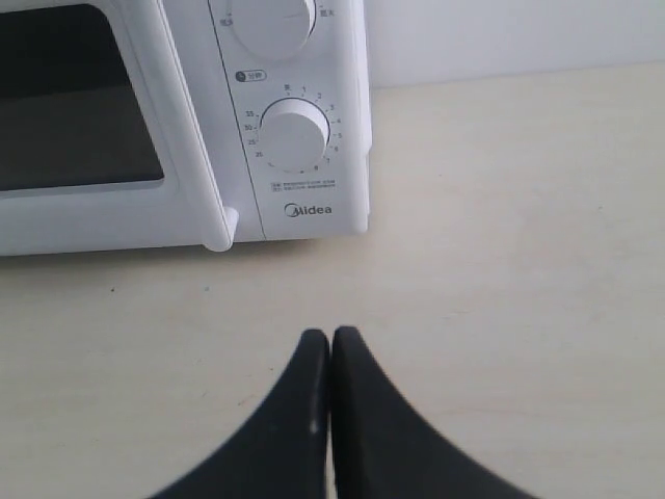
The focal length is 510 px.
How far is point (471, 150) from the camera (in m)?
0.544
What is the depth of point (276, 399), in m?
0.084
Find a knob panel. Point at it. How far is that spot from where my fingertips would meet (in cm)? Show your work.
Where the fingertips would meet: at (328, 362), depth ≈ 12.0 cm
Knob panel: at (293, 136), depth ≈ 33.5 cm
Forward = object depth − fingertip depth = 33.5 − 12.0 = 21.5 cm
Right of the fingertips ≈ -2.4 cm
Down from the fingertips ≈ -9.1 cm
Straight-line distance = √(forward² + right² + down²) = √(21.5² + (-2.4)² + (-9.1)²) = 23.5 cm
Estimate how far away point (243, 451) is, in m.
0.069
